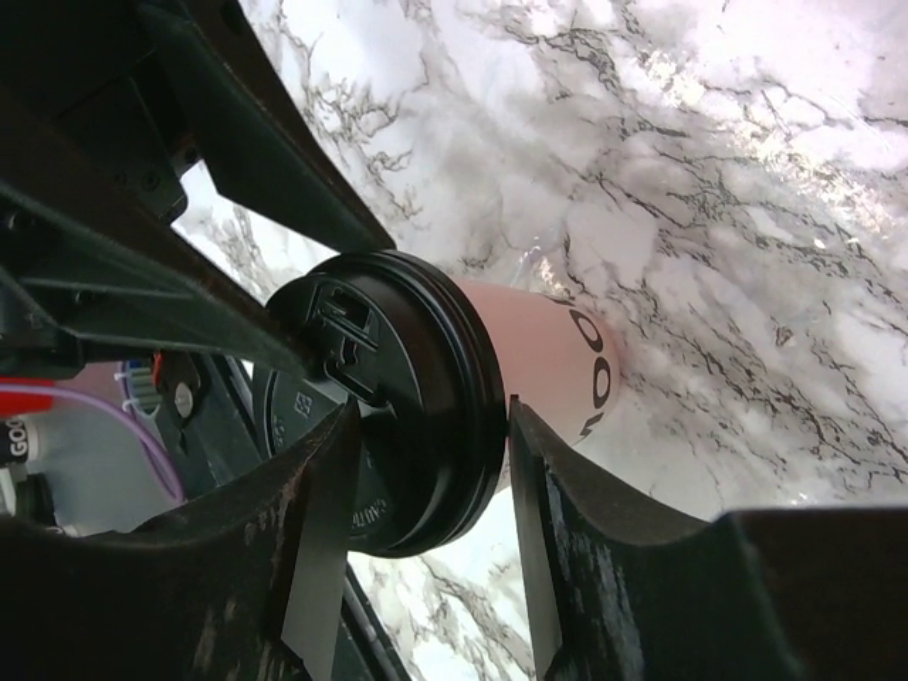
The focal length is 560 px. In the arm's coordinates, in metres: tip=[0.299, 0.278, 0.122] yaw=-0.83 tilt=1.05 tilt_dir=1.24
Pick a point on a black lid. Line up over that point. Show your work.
Black lid: pixel (402, 341)
Going straight down, the gripper lands at: (435, 417)
Error right in the image ~ 0.003 m
Error up in the image ~ 0.020 m
Image right, in the arm's axes = (cos(yaw), sin(yaw)) = (cos(-0.83), sin(-0.83)) = (0.675, -0.738)
Image up, in the arm's axes = (-sin(yaw), cos(yaw)) = (0.738, 0.675)
Move = error right * image right + error up * image up = 0.003 * (0.675, -0.738) + 0.020 * (0.738, 0.675) = (0.017, 0.011) m
Goal = tip + move = (0.299, 0.278) + (0.017, 0.011) = (0.316, 0.289) m
Distance to move = sqrt(0.017**2 + 0.011**2) = 0.02025 m
Lined up before moving (within 0.02 m)? 0.02025 >= 0.02, so no
